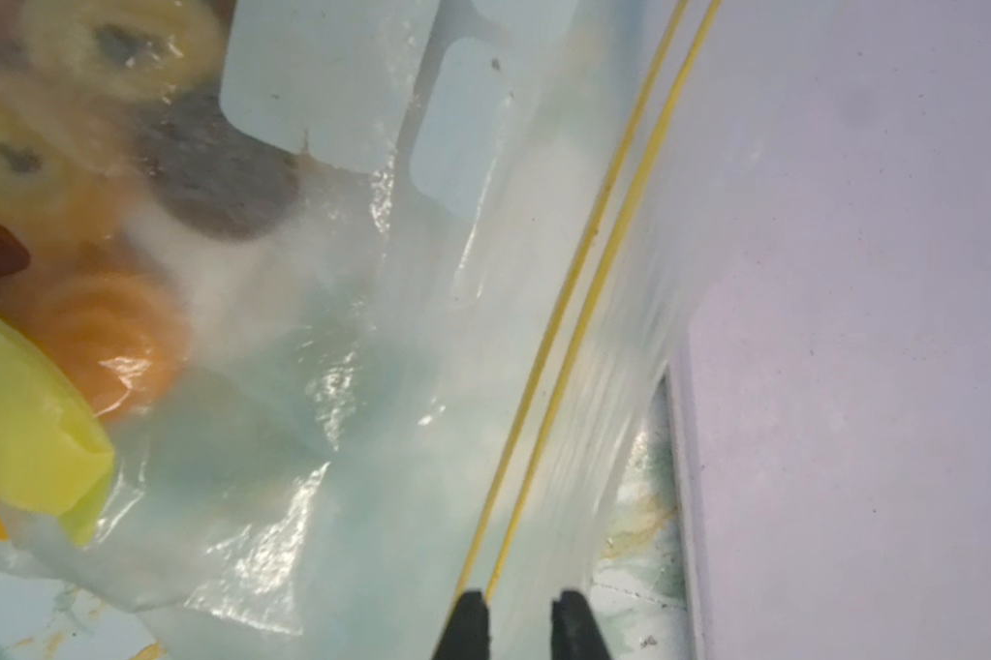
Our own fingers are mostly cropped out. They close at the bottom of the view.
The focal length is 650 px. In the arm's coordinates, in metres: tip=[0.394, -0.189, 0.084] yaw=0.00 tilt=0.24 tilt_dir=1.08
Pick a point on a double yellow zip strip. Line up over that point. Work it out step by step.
Double yellow zip strip: pixel (661, 131)
Spot straight below the gripper: (474, 399)
Offset right in the picture ≈ 0.043 m
Offset up in the picture ≈ 0.062 m
Picture right, in the arm's axes = (cos(yaw), sin(yaw)) = (cos(0.00), sin(0.00)) = (1.000, 0.000)
Picture up, in the arm's axes = (-sin(yaw), cos(yaw)) = (0.000, 1.000)
Move = offset right × picture right + offset up × picture up = 0.043 × (1.000, 0.000) + 0.062 × (0.000, 1.000) = (0.043, 0.062) m
New position = tip + move = (0.394, -0.189) + (0.043, 0.062) = (0.437, -0.127) m
Length of the move = √(0.043² + 0.062²) = 0.075 m
Already lined up (within 0.02 m)? 0.075 ≥ 0.02, so no
